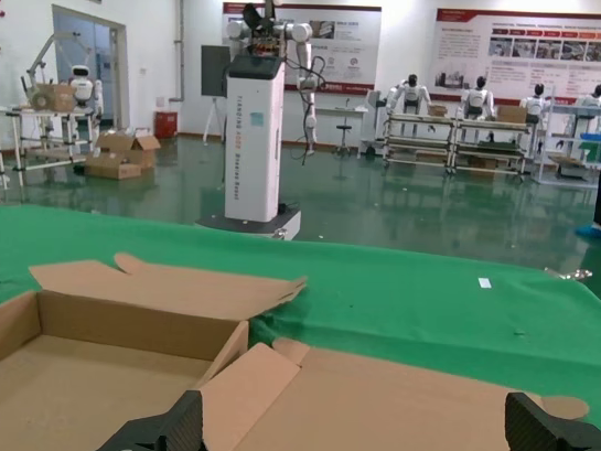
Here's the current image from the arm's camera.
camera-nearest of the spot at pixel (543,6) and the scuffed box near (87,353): scuffed box near (87,353)
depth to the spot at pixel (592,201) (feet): 15.1
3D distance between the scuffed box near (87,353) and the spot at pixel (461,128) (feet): 19.2
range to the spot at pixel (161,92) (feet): 22.6
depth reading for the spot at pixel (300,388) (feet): 1.4
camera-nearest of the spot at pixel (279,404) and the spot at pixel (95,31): spot at pixel (279,404)
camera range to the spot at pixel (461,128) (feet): 18.5
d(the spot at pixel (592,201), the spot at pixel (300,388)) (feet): 17.5
